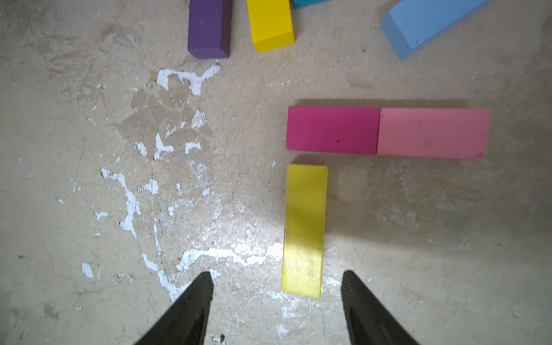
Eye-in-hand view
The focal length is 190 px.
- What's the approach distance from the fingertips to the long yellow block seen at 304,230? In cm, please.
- 4.5 cm
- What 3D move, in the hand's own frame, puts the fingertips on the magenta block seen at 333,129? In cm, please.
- 3.9 cm right, then 5.3 cm up, then 6.7 cm forward
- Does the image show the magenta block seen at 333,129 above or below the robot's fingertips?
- above
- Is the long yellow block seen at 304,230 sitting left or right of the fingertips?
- right
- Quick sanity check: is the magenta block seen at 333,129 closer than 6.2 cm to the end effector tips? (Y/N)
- N
